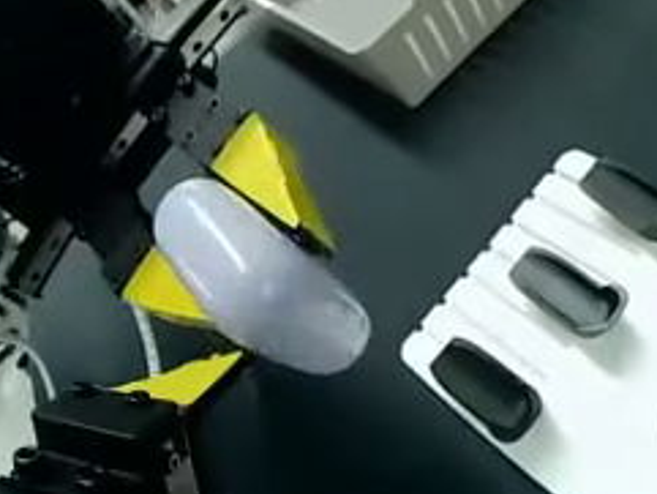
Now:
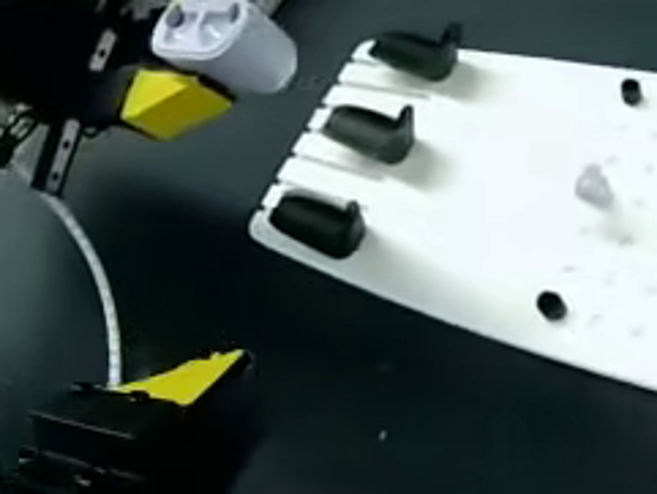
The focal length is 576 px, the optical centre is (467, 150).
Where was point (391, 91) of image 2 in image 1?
[598, 232]
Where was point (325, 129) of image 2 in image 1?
[515, 272]
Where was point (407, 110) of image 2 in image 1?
[617, 288]
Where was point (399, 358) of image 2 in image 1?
out of view
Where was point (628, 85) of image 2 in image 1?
out of view
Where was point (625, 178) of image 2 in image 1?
out of view
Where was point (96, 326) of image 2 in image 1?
hidden
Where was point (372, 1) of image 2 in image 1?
[584, 89]
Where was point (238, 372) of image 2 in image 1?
on the gripper
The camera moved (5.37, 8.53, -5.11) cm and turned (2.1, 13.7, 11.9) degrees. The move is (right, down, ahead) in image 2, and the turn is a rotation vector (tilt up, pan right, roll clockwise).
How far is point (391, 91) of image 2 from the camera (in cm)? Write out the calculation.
Match in image 1: (598, 232)
Lens distortion: small
Corrected for the turn = (598, 232) rotated by (-2.1, -13.7, -11.9) degrees = (475, 237)
Shift in y = 237 − 91 = 146 px
Pixels from centre = 237 − 150 = 87 px
Depth = (focal length × move down − pixels from centre × move ahead) / shift = (576 × 8.53 − 87 × (-5.11)) / 146 = (4913.28 − (-444.57)) / 146 = 5357.85 / 146 = 36.7 cm
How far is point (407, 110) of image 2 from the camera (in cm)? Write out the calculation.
Match in image 1: (617, 288)
Lens distortion: too large to triangulate
Depth ≈ 29.9 cm
